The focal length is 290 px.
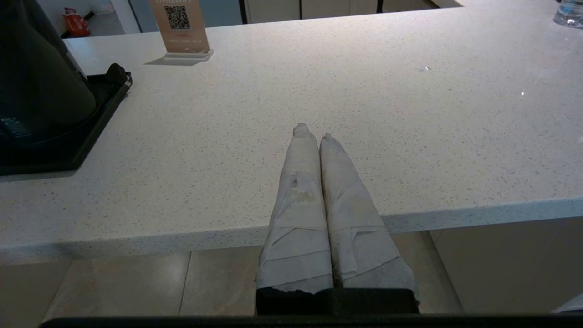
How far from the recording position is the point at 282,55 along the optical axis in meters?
0.588

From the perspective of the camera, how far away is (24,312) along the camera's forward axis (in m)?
1.042

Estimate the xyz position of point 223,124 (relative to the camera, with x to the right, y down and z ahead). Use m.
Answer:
(-0.103, -0.064, 0.436)

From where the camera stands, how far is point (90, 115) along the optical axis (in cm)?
44.1

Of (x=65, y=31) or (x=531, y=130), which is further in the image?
(x=65, y=31)

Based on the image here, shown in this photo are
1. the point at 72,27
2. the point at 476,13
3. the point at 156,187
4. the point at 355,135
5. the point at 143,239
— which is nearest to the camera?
the point at 143,239

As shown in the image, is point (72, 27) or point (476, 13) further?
point (72, 27)

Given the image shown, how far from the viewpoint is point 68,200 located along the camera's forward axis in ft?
1.144

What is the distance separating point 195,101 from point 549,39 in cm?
69.5

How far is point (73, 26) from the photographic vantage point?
9.744 feet

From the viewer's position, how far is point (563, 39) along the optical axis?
0.576m

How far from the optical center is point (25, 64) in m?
0.354

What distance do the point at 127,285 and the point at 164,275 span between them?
145 millimetres

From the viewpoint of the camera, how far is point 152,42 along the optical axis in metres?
0.677

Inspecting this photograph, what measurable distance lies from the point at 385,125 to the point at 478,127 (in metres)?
0.126

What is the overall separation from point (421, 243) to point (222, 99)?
1081mm

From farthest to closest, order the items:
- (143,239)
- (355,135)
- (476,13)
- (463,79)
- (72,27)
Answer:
1. (72,27)
2. (476,13)
3. (463,79)
4. (355,135)
5. (143,239)

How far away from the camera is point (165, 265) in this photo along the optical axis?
1212mm

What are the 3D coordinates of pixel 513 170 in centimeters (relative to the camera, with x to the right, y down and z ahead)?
(26.1, 0.3, 34.9)

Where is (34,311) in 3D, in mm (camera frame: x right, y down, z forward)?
(-948, 523, 1076)

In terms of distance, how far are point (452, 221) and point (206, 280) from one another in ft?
3.443

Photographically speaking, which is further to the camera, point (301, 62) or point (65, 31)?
point (65, 31)

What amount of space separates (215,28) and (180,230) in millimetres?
573
